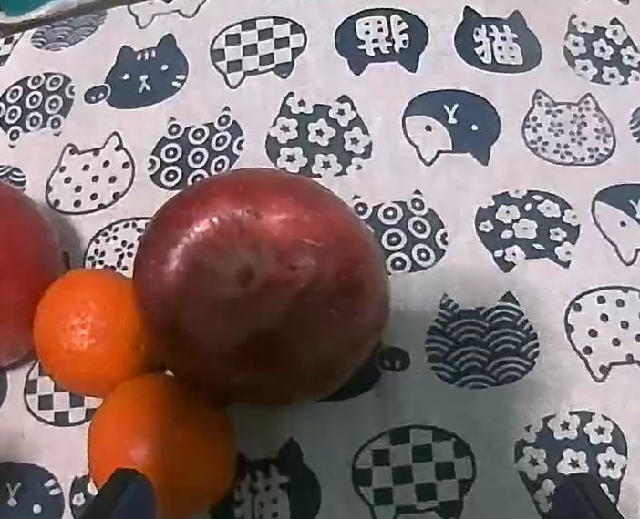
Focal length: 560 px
Is distance camera to the spot at pixel (335, 382) smaller than 310 mm? (yes/no)
Yes
what is distance of the spot at pixel (20, 215) to the camera
Close to 172 mm.
Which one is farther, camera-wise: the spot at pixel (336, 258) or the spot at pixel (607, 293)?
It would be the spot at pixel (607, 293).
Estimate depth: the spot at pixel (384, 336).
It's 189 mm away.
Compute the depth of the spot at pixel (198, 105) in camera coordinates.
Its depth is about 226 mm.
Give an estimate of the distance between the spot at pixel (66, 420) and the spot at pixel (607, 293).
Just about 203 mm.
I want to know how far the spot at pixel (66, 420) is from the camera.
182 mm.
